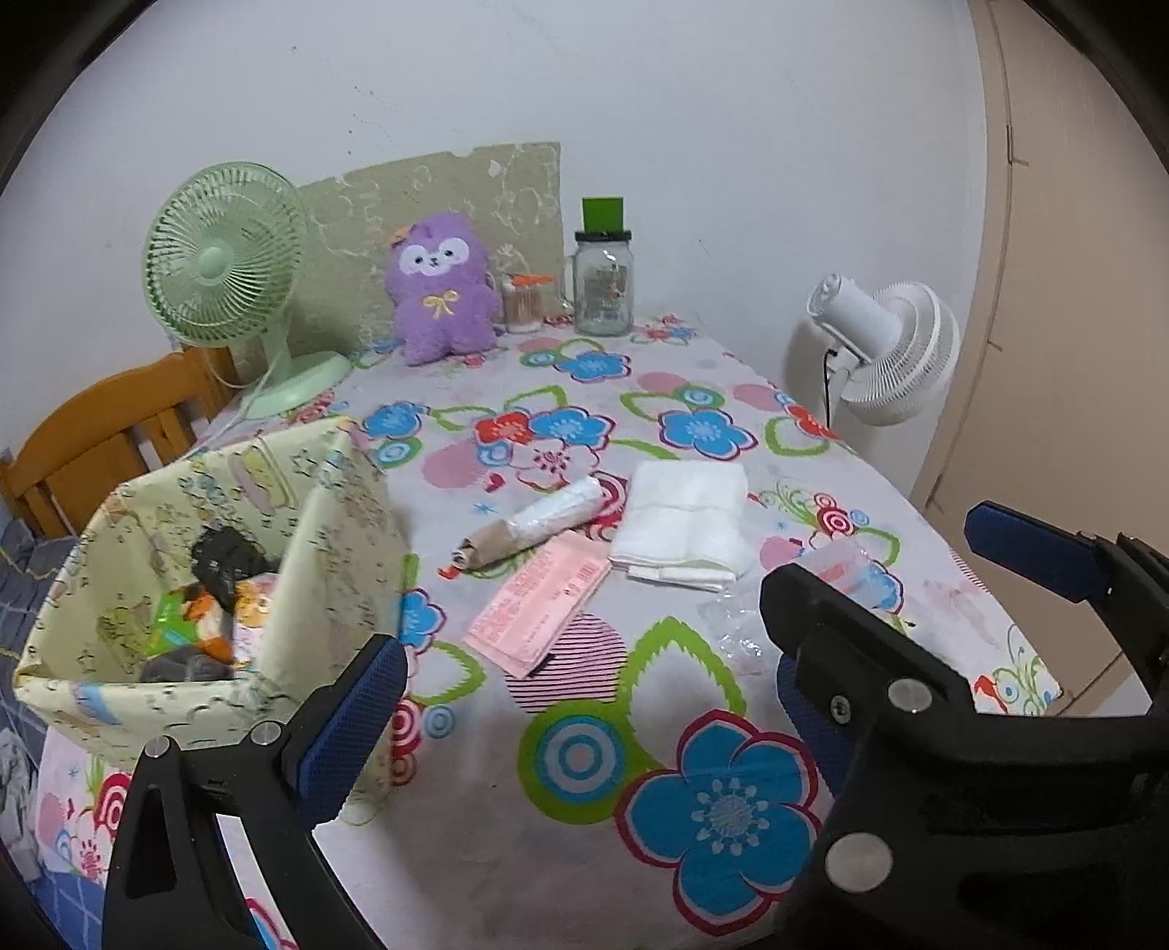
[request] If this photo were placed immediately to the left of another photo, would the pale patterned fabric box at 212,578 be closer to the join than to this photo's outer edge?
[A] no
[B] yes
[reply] A
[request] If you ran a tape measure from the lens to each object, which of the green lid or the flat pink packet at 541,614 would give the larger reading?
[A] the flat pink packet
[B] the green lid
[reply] B
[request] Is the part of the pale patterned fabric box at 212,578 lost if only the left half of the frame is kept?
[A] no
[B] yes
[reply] A
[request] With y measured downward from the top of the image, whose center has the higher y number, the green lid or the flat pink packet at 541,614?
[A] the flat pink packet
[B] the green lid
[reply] A
